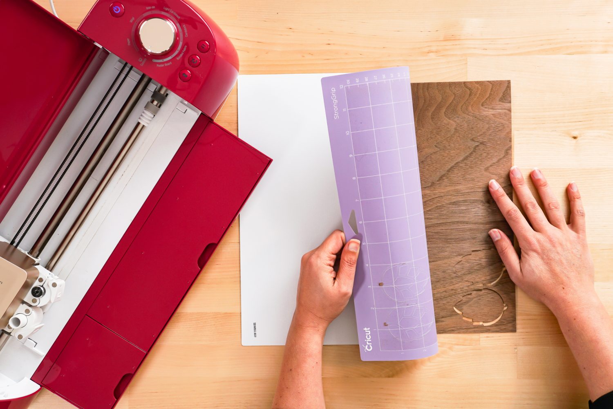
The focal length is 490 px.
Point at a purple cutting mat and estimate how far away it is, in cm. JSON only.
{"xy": [382, 211], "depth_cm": 55.1}
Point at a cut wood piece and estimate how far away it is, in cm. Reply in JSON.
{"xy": [464, 201], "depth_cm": 61.6}
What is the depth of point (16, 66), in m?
0.435
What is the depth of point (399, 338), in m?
0.574
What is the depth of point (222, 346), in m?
0.620
